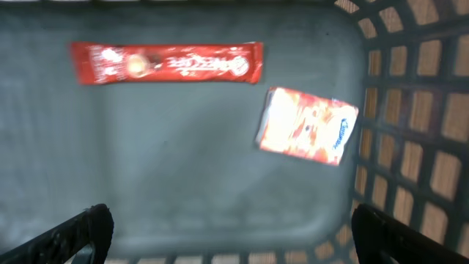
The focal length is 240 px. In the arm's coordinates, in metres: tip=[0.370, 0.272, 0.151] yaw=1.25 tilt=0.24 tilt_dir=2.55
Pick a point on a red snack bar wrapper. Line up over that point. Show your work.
Red snack bar wrapper: at (108, 63)
Where the gripper would land: (224, 136)
Gap right in the image ≈ -0.100 m
Gap up in the image ≈ 0.066 m
Image right, in the arm's axes = (cos(yaw), sin(yaw)) = (cos(1.25), sin(1.25)) = (0.315, 0.949)
Image up, in the arm's axes = (-sin(yaw), cos(yaw)) = (-0.949, 0.315)
Move = gap right · image right + gap up · image up = -0.100 · (0.315, 0.949) + 0.066 · (-0.949, 0.315) = (-0.094, -0.074) m
New position = tip + move = (0.370, 0.272) + (-0.094, -0.074) = (0.276, 0.198) m
Length of the move = √((-0.094)² + (-0.074)²) = 0.120 m
Lined up before the move (within 0.02 m)? 0.120 ≥ 0.02, so no
